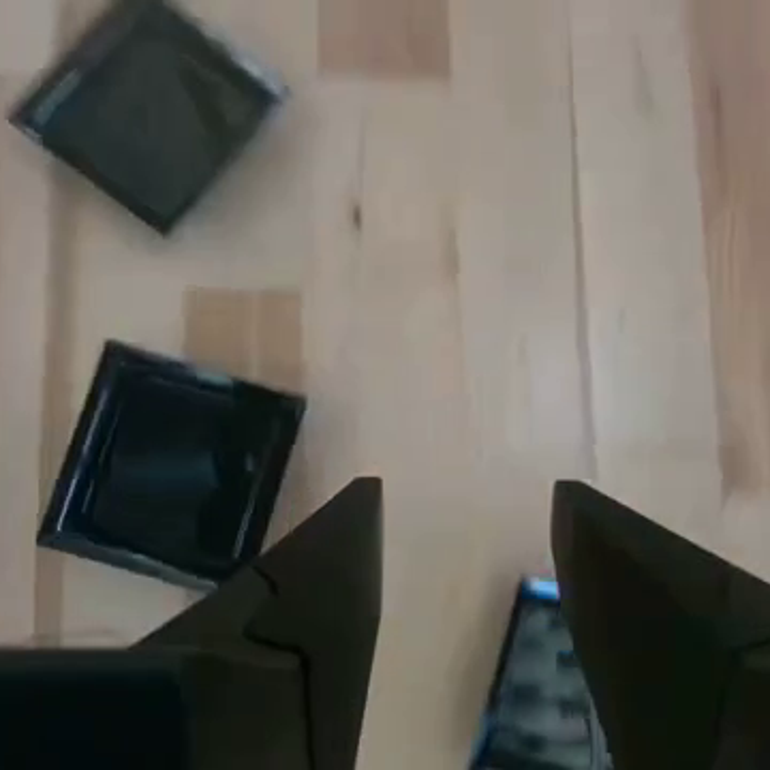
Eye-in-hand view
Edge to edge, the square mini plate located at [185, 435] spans 6 centimetres.
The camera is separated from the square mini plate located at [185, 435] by 21 centimetres.
